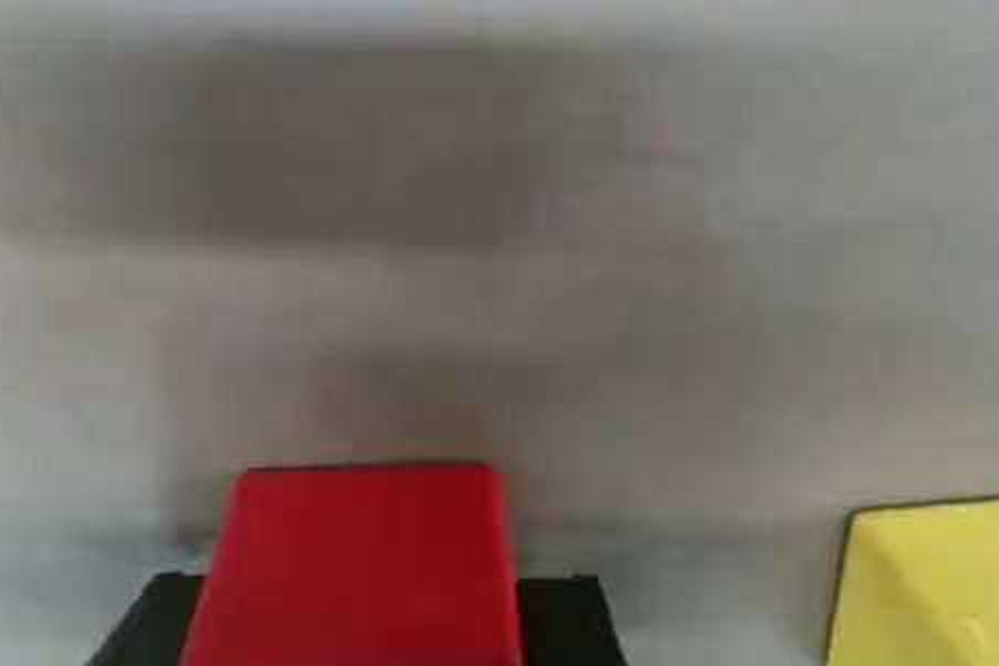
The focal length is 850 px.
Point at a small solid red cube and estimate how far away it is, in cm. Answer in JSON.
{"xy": [351, 660], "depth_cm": 11.3}
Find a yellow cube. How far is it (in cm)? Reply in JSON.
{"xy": [975, 660], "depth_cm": 13.0}
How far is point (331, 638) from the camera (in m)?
0.117
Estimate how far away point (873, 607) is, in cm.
15.8
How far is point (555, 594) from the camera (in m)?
0.134
